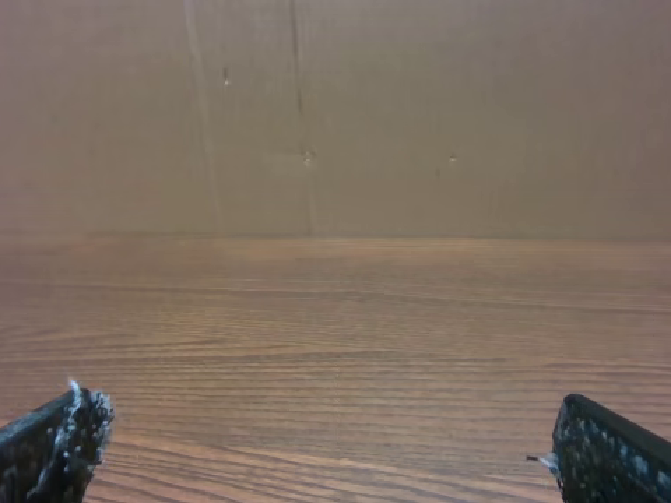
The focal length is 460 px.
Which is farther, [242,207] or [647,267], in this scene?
[242,207]

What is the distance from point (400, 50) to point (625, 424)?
0.539 meters

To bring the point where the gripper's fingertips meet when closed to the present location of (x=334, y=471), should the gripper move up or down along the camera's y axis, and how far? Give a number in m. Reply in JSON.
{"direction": "down", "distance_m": 0.111}

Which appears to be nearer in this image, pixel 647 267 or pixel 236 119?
pixel 647 267

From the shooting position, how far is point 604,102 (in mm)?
521

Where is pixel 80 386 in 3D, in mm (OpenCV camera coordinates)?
(-224, 118, 395)

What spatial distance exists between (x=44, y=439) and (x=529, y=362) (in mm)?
378

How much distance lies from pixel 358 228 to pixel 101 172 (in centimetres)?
40.3

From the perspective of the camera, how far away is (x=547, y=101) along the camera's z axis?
533mm

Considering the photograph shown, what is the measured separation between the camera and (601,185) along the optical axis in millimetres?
557

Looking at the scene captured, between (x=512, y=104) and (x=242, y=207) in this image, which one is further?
(x=242, y=207)

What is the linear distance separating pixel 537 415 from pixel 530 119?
36.4 centimetres

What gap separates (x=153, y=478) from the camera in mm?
304

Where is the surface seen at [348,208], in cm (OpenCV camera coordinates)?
(1.9, -6.0, 63.6)

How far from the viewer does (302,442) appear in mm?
323

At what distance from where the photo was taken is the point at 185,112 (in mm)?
626

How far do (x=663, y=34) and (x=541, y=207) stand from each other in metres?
0.222

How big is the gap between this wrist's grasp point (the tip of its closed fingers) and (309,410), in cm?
27.1

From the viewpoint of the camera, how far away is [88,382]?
39.9 centimetres

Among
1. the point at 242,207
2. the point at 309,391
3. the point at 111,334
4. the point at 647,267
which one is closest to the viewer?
the point at 309,391

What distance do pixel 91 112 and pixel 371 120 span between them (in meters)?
0.406

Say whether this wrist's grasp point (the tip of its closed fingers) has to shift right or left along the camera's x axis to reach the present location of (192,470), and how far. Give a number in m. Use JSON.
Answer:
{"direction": "left", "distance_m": 0.098}

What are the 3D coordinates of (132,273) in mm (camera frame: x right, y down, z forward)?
(-266, 28, 592)

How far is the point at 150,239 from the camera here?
2.285ft

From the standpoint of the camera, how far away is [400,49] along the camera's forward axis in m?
0.542

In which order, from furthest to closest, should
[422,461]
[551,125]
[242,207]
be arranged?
1. [242,207]
2. [551,125]
3. [422,461]

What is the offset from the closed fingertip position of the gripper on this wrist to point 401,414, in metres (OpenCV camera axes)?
(0.050, 0.088, 0.246)
